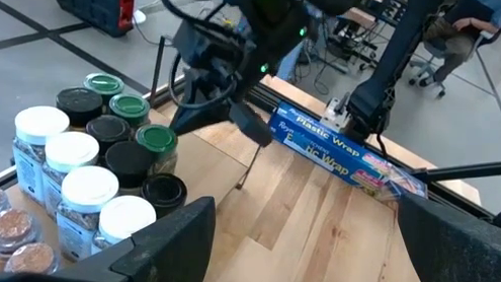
Horizontal centring requires the black-topped jar at <107, 128> to move toward the right.
For the black lid at <79, 101> to end up where the black-topped jar at <107, 128> is, the camera-frame move is 1.4 inches right, 1.2 inches down and 0.3 inches back.
